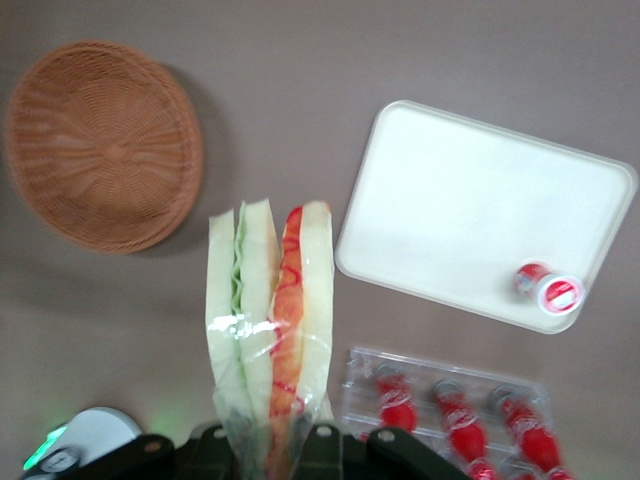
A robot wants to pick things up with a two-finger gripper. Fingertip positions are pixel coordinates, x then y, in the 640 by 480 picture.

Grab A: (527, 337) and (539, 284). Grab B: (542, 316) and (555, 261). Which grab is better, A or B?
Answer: B

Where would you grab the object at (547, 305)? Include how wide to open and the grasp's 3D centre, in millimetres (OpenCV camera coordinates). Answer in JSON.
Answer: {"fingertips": [[531, 311], [568, 266]], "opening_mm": 78, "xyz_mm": [315, 61, 535]}

